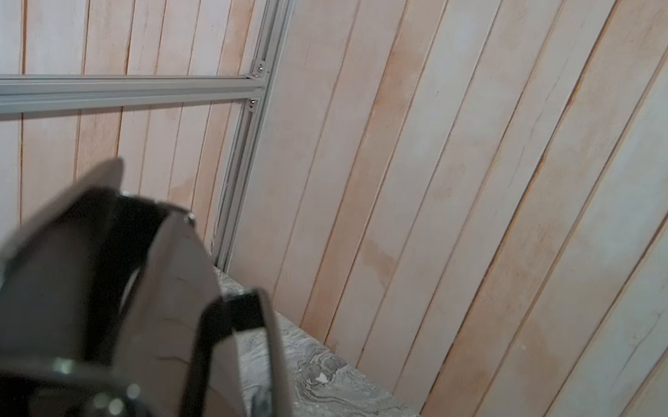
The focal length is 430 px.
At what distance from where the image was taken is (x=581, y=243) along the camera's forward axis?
2.097ft

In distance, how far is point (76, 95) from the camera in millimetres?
421

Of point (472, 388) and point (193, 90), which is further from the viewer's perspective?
point (472, 388)

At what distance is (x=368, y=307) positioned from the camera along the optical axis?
786mm

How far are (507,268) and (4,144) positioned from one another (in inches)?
26.36

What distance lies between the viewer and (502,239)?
0.675 meters

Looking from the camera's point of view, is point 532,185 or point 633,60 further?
point 532,185

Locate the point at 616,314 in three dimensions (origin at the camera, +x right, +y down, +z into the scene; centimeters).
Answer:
(34.2, 11.9, 64.5)

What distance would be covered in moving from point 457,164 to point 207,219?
0.445 metres

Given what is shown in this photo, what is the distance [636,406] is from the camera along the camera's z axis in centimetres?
66.3

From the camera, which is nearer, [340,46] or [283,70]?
[340,46]

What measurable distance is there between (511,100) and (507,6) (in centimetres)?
11.4

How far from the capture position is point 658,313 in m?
0.627

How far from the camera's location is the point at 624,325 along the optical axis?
64.5 cm

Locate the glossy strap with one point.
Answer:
[170,302]

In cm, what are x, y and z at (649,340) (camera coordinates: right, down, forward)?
(37.2, 14.5, 63.8)

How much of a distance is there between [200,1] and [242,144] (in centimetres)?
27.0

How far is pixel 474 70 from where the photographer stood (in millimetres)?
632
